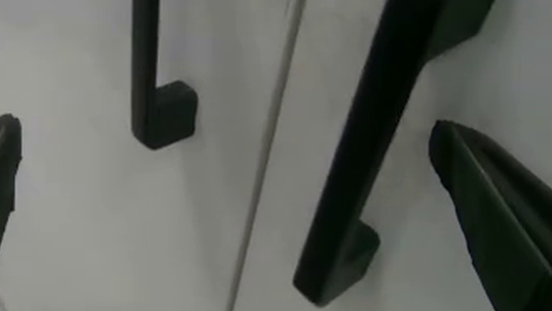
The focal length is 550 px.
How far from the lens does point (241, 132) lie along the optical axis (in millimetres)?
186

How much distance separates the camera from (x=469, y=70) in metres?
0.122

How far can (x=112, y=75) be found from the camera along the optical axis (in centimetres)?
23.8

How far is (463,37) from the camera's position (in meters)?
0.113

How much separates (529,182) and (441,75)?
0.032 metres

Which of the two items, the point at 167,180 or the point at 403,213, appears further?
the point at 167,180

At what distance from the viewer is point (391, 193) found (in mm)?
149

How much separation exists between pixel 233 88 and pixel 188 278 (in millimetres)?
111

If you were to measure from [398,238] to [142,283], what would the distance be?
0.611 feet

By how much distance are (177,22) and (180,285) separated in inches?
5.29

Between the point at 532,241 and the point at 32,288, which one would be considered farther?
the point at 32,288

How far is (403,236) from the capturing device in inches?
5.99

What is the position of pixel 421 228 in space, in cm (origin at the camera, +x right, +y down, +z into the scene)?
(3.6, 1.9, 14.7)

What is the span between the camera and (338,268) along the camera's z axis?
14.6 centimetres

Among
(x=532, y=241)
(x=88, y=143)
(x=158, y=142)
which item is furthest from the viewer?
(x=88, y=143)

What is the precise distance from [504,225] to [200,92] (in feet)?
0.383

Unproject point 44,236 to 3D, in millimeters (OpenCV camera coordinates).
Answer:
(-185, 65, 411)

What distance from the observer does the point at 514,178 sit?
4.31 inches

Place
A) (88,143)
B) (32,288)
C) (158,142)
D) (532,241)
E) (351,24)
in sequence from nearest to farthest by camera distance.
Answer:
(532,241), (351,24), (158,142), (88,143), (32,288)

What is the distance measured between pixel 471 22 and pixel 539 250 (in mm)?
44

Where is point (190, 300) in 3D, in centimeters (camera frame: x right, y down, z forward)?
(-4.2, 7.0, 26.2)

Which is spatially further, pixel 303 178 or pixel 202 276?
pixel 202 276

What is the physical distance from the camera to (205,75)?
18.7 centimetres
